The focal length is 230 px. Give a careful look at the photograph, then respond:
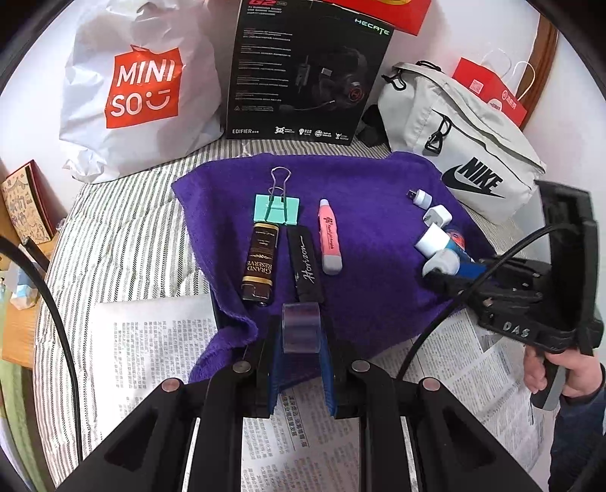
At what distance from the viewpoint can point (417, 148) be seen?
30.2cm

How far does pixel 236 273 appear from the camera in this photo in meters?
0.178

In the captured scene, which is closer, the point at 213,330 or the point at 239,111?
the point at 213,330

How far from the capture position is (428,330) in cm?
18.4

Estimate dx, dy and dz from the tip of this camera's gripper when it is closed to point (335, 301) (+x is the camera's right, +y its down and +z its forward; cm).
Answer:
(3.0, -0.4, 5.7)

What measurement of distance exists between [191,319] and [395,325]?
6.59 inches

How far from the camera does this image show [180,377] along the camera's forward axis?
133 millimetres

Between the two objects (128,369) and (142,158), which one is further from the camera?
(142,158)

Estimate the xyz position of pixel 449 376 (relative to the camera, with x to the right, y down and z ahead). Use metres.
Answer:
(0.141, 0.107, 0.167)

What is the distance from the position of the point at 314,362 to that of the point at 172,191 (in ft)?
0.761

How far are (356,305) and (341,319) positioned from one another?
0.019m

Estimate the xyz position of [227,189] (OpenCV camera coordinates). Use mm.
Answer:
(-71, -72, 212)

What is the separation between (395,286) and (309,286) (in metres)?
0.089

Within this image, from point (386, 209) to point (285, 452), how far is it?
27.3 cm

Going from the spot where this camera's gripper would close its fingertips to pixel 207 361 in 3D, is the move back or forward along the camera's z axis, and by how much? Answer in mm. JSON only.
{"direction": "back", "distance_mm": 19}

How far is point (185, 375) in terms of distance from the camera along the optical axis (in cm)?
13.5

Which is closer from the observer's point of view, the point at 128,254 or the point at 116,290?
the point at 116,290

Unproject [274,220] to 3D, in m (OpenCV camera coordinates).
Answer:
(-0.024, -0.040, 0.217)

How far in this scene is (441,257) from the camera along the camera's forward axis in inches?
7.08

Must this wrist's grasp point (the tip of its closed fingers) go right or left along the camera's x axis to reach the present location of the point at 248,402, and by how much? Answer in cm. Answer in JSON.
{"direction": "left", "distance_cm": 1.7}

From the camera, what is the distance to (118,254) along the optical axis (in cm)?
17.5

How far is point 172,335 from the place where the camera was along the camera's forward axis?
0.485ft

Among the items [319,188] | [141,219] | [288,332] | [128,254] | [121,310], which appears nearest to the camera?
[288,332]

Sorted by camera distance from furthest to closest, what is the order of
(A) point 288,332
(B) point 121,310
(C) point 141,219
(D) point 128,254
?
(C) point 141,219 → (D) point 128,254 → (B) point 121,310 → (A) point 288,332

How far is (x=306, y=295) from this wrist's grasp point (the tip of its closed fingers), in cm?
4.5

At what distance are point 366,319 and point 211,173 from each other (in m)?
0.195

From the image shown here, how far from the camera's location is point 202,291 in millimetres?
175
